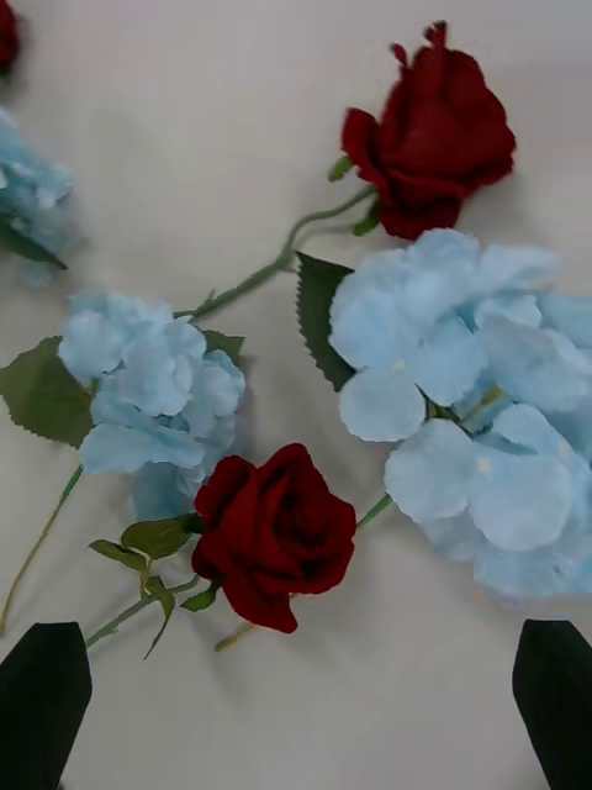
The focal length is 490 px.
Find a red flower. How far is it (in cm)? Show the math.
Position in the image: (273, 533)
Endpoints: (212, 473), (330, 587)
Size in pixels = √((330 - 212)² + (587 - 473)²) = 164 px
Real size ≈ 8.3 cm
Distance from the camera = focal length · real size / size in pixels = 490 · 8.3 / 164 = 24.8 cm
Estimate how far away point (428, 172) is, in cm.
23.5
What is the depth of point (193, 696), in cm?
31.4
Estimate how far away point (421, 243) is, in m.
0.215
